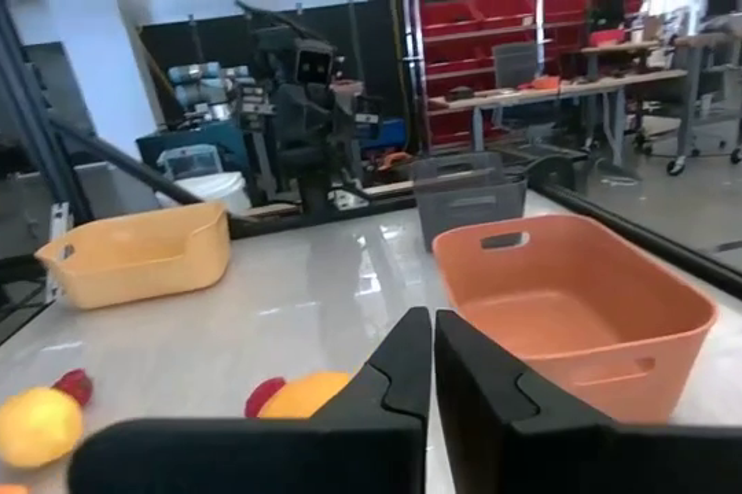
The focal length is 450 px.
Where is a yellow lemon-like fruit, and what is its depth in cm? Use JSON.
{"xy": [36, 424], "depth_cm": 29.4}
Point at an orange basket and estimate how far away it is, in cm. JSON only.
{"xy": [564, 294], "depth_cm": 42.8}
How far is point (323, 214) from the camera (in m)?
0.73
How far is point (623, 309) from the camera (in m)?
0.35
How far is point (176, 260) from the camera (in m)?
0.52
